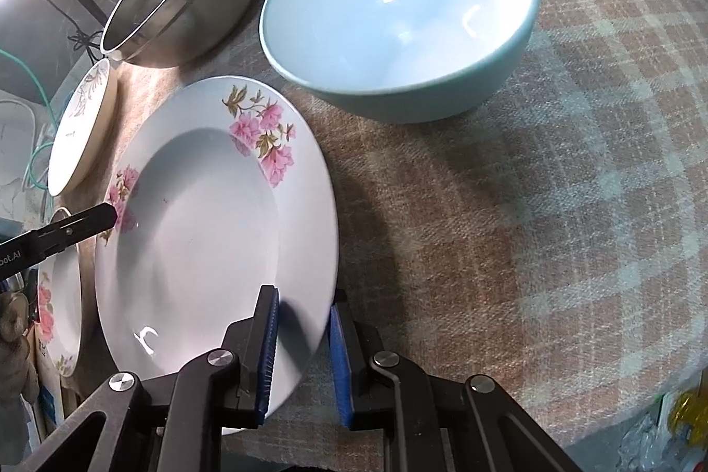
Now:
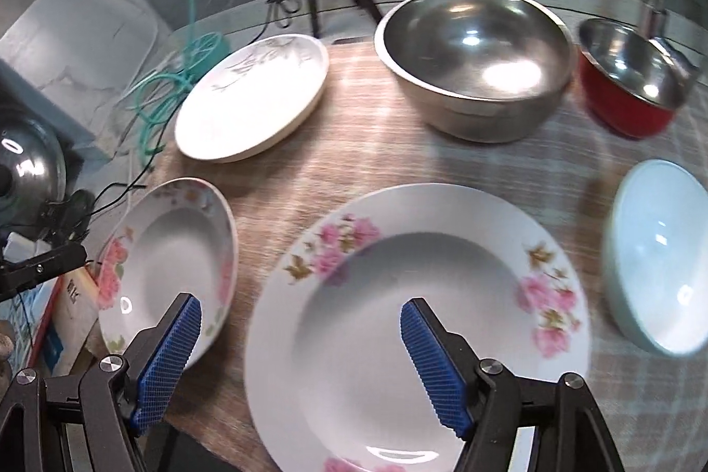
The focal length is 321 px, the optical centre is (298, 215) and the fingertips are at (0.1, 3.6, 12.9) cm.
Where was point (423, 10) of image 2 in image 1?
out of view
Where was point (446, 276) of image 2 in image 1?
[193, 171]
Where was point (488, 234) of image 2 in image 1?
[196, 115]
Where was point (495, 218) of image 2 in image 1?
[199, 99]
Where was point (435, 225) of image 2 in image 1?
[162, 139]
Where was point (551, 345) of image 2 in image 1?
[275, 168]
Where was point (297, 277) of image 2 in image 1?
[106, 238]
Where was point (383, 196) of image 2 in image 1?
[133, 142]
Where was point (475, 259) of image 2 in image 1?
[201, 142]
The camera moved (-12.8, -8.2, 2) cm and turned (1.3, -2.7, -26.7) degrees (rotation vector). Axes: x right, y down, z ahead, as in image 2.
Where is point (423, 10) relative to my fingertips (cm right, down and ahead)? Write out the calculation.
Same point in image 1: out of view, so can't triangulate
Depth by eye ≈ 20.6 cm
Right of the camera ≈ 10.1 cm
Down from the camera ≈ -16.6 cm
From the fingertips = (right, down, depth) - fingertips = (10.1, -16.6, 20.6) - (0.1, 3.6, 12.9) = (10.0, -20.2, 7.7) cm
Between the fingers? no
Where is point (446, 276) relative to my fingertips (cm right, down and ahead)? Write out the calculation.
Same point in image 1: (193, 171)
Lens distortion: too large to triangulate
Depth by eye ≈ 17.1 cm
Right of the camera ≈ 8.7 cm
Down from the camera ≈ 3.6 cm
From the fingertips = (right, down, depth) - fingertips = (8.7, 3.6, 17.1) - (0.1, 3.6, 12.9) = (8.6, 0.0, 4.2) cm
Between the fingers? no
